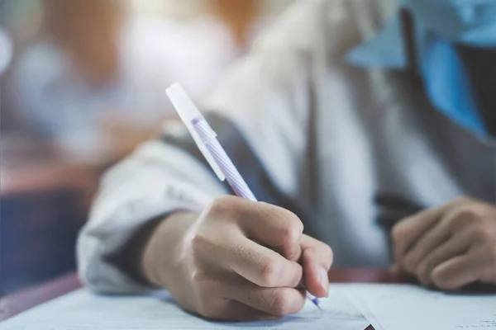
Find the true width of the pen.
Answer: 0.4 inches
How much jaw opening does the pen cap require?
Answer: 0.4 inches
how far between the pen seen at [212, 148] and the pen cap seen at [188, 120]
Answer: 0.8 inches
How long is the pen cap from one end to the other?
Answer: 2.2 inches
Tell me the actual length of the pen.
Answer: 5.5 inches
